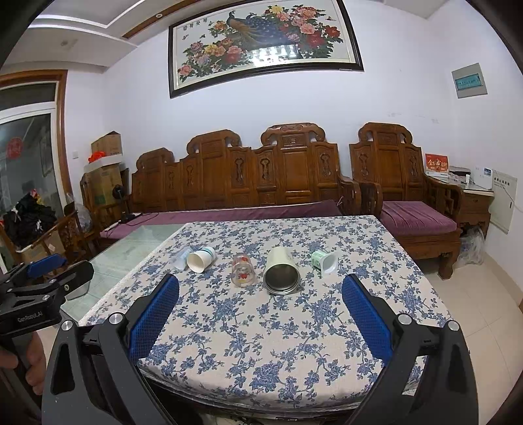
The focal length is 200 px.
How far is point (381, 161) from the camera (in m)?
1.38
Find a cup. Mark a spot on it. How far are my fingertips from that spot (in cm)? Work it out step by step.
Where the fingertips would meet: pixel (262, 275), depth ≈ 12.9 cm
Cup: pixel (198, 260), depth ≈ 60.6 cm
Forward = object depth - fingertip depth = 60.6 - 12.9 = 47.7 cm
Right of the fingertips ≈ -19.5 cm
Down from the fingertips ≈ 8.9 cm
Total distance = sqrt(forward^2 + right^2 + down^2) = sqrt(47.7^2 + (-19.5)^2 + 8.9^2) = 52.3 cm
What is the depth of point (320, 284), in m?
0.50
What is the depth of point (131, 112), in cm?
172.0
